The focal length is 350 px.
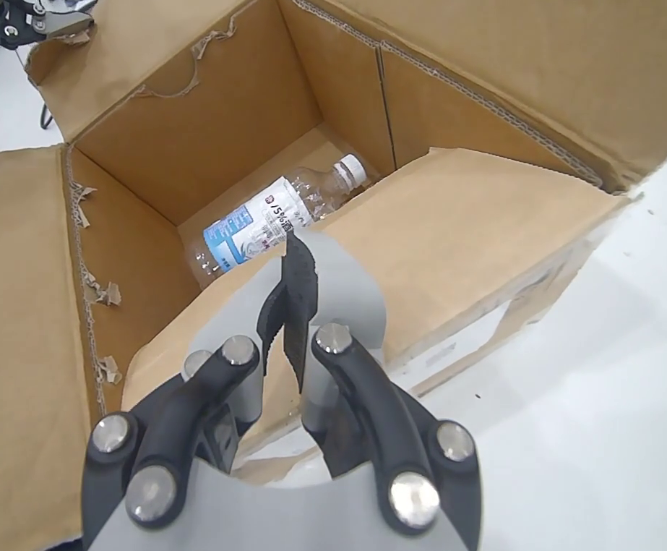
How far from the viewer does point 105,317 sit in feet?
0.645

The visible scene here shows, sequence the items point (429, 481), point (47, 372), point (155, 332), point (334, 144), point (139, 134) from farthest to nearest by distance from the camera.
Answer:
point (334, 144), point (139, 134), point (155, 332), point (47, 372), point (429, 481)

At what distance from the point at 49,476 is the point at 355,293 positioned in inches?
6.29

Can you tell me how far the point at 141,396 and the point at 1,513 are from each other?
0.071 meters

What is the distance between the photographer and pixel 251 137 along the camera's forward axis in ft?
1.197

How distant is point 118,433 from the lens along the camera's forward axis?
2.53 inches

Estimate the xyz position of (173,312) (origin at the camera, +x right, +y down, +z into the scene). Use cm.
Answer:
(-13.4, 3.1, 27.5)

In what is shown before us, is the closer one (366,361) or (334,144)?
(366,361)

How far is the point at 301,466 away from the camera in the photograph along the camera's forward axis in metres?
0.269

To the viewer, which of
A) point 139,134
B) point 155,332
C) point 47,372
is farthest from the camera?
point 139,134

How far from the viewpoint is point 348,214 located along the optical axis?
0.666 feet

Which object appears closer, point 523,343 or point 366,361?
point 366,361

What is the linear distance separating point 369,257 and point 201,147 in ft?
0.872

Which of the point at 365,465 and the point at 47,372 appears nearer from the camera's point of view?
the point at 365,465

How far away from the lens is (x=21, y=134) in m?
1.968

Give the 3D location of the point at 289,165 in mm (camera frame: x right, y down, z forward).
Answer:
(-52, -126, 389)

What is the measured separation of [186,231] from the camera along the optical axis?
0.394 metres

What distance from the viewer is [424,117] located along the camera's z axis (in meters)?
0.209

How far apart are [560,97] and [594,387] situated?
0.639 feet

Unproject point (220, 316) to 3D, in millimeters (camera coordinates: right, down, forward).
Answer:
(-33, 12, 96)

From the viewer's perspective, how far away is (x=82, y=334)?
0.577 feet

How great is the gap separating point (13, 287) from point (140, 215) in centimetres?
15.9

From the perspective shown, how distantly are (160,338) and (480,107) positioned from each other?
213mm
